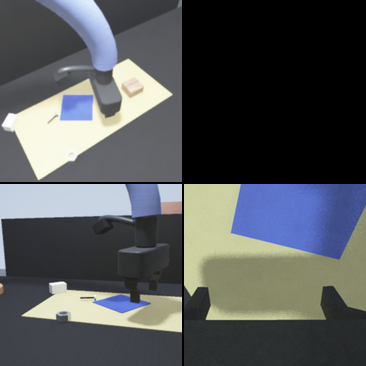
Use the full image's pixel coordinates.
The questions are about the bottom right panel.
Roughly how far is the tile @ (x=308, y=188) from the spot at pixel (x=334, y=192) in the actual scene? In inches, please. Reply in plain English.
Around 0.8 in.
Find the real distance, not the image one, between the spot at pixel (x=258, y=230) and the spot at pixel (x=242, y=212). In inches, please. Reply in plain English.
~0.7 in
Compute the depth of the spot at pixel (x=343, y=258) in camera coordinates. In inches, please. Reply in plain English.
Approximately 7.5 in.
